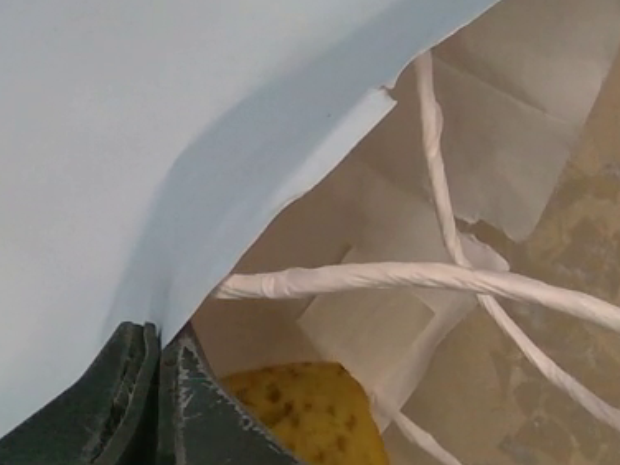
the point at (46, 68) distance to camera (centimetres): 19.9
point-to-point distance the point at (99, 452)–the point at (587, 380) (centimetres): 35.5
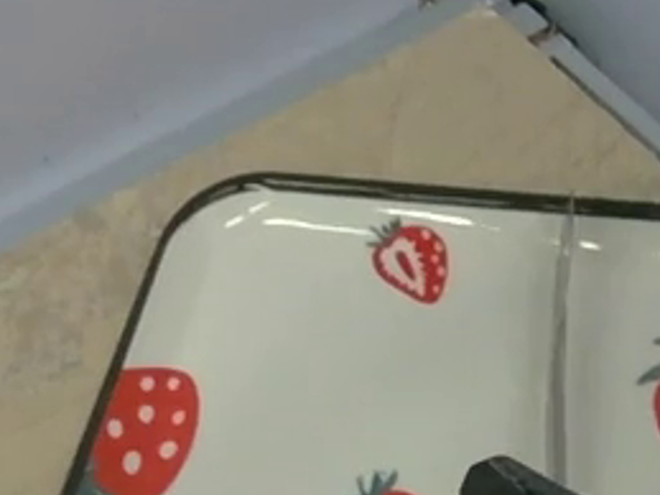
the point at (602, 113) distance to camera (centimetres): 52.2
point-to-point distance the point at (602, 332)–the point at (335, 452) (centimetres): 11.2
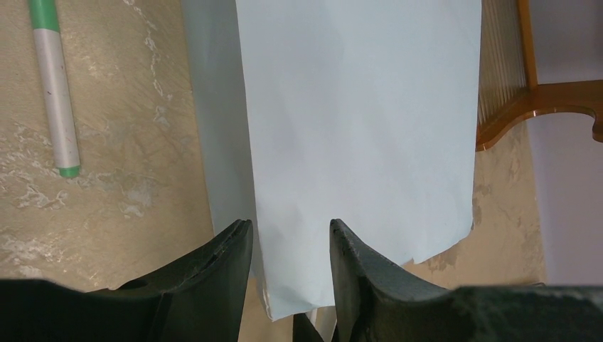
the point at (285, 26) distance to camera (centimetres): 16.4
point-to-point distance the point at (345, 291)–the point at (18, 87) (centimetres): 23.5
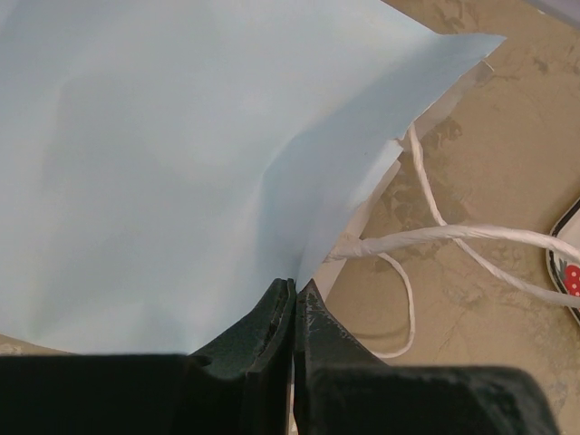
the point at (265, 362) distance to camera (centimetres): 7.2
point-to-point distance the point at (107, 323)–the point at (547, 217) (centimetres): 42.2
